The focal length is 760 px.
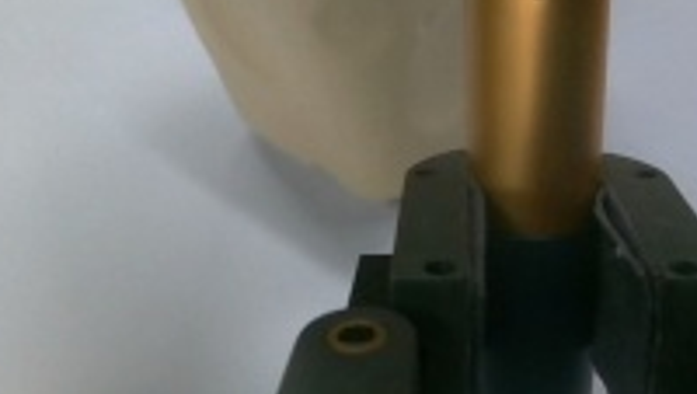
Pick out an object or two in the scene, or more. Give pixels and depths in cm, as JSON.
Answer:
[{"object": "cup", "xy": [297, 15], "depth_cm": 16.8}, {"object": "brush", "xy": [538, 81], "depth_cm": 7.5}]

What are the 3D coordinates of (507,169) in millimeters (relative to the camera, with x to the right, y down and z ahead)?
(17, -3, 79)

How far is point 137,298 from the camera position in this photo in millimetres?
232

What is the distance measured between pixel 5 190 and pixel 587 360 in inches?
9.02

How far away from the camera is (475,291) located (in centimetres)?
6.9

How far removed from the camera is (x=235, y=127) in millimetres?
263

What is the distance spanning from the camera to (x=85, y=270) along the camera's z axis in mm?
241

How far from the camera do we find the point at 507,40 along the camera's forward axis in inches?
2.95

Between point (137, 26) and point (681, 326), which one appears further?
point (137, 26)

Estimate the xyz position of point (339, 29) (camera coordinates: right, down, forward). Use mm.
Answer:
(-1, -37, 167)

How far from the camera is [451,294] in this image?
6.8 cm

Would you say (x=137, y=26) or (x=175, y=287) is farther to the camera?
(x=137, y=26)

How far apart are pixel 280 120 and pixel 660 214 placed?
156 mm

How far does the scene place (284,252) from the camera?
0.753ft

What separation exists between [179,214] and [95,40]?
0.099m

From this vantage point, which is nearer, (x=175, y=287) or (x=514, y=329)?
(x=514, y=329)

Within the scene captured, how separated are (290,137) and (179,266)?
1.99 inches

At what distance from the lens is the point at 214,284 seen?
0.228 meters
